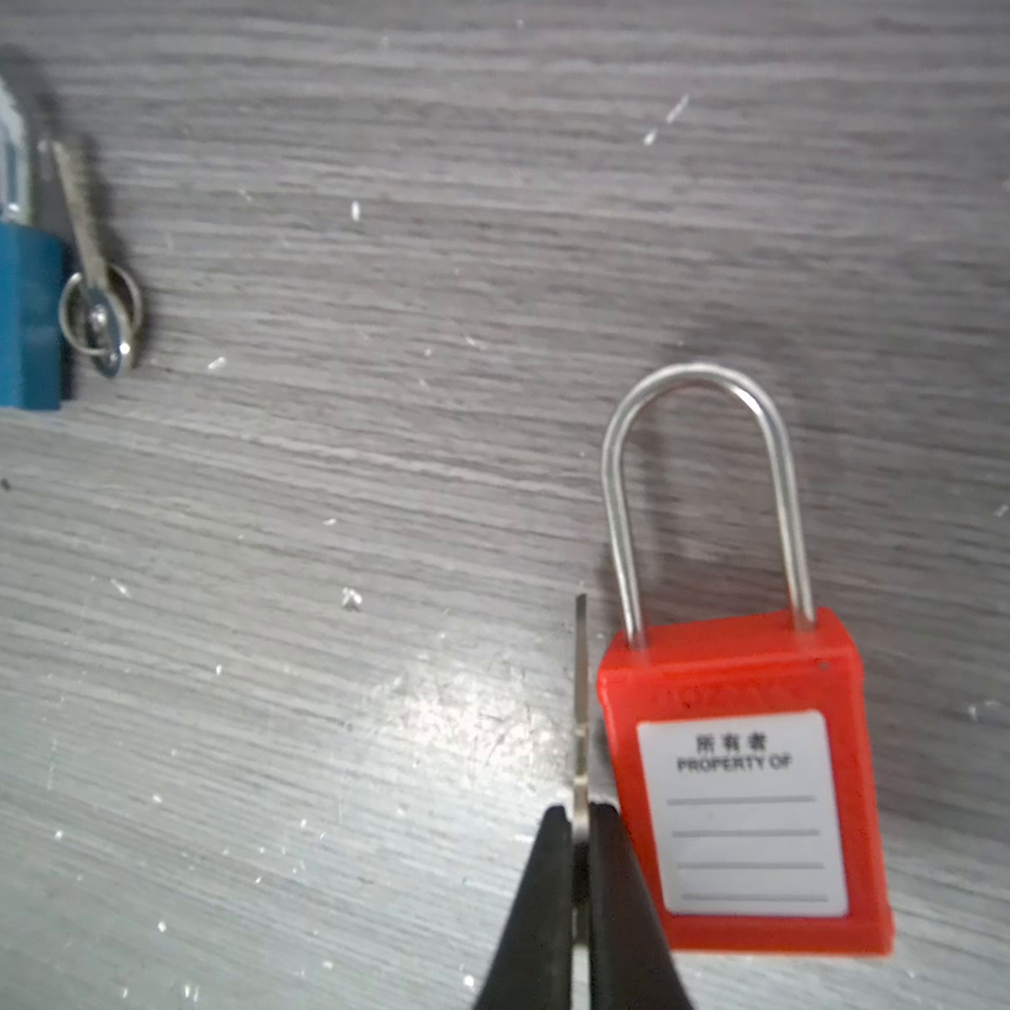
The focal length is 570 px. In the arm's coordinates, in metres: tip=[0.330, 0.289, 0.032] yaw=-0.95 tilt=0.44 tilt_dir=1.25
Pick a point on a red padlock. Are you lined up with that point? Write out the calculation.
Red padlock: at (746, 788)
Spot straight below the gripper: (601, 776)
Error right in the picture ~ 0.027 m
Error up in the picture ~ 0.013 m (measured parallel to the ground, though from here the point appears below the landing spot)
Picture right, in the arm's axes = (cos(yaw), sin(yaw)) = (cos(-0.95), sin(-0.95)) = (0.582, -0.813)
Picture up, in the arm's axes = (-sin(yaw), cos(yaw)) = (0.813, 0.582)
Move = error right * picture right + error up * picture up = 0.027 * (0.582, -0.813) + 0.013 * (0.813, 0.582) = (0.026, -0.014) m
Goal = tip + move = (0.330, 0.289) + (0.026, -0.014) = (0.356, 0.275) m
Length of the move = sqrt(0.026**2 + (-0.014)**2) = 0.030 m
Lined up (within 0.02 m)? 0.030 >= 0.02, so no
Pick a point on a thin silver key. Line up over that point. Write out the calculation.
Thin silver key: at (581, 700)
Spot straight below the gripper: (601, 776)
Error right in the picture ~ -0.002 m
Error up in the picture ~ 0.018 m
Picture right, in the arm's axes = (cos(yaw), sin(yaw)) = (cos(-0.95), sin(-0.95)) = (0.582, -0.813)
Picture up, in the arm's axes = (-sin(yaw), cos(yaw)) = (0.813, 0.582)
Move = error right * picture right + error up * picture up = -0.002 * (0.582, -0.813) + 0.018 * (0.813, 0.582) = (0.013, 0.012) m
Goal = tip + move = (0.330, 0.289) + (0.013, 0.012) = (0.343, 0.301) m
Length of the move = sqrt(0.013**2 + 0.012**2) = 0.018 m
Lined up already (within 0.02 m)? 0.018 < 0.02, so yes
